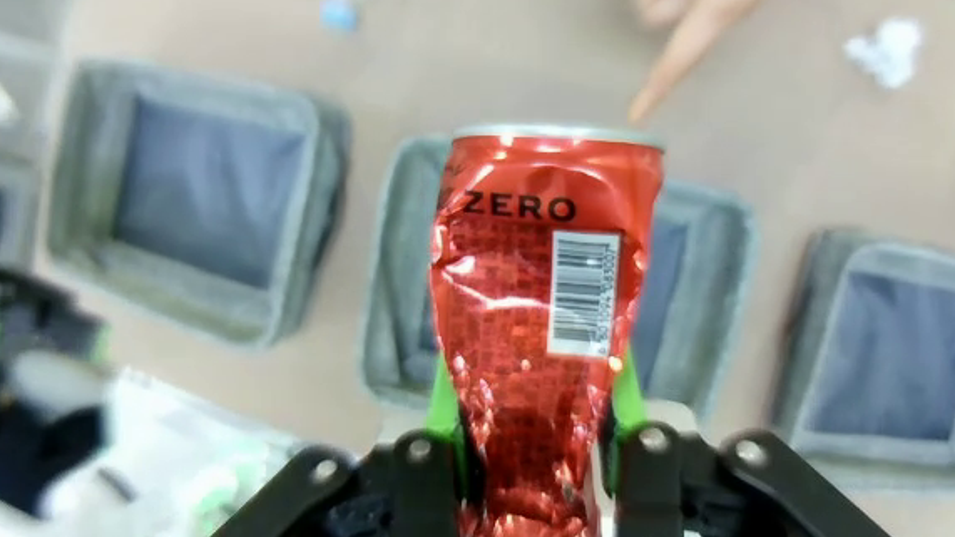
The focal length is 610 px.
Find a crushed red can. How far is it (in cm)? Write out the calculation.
Pixel: (542, 231)
Opposite edges: (437, 331), (620, 360)
Size in pixels = sqrt((620 - 437)^2 + (360 - 331)^2) = 185 px
Physical size ≈ 3.7 cm
Depth = focal length * physical size / size in pixels = 610 * 3.7 / 185 = 12.2 cm
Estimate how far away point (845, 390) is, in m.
0.508
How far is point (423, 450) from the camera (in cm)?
10.7
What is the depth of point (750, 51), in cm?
51.0
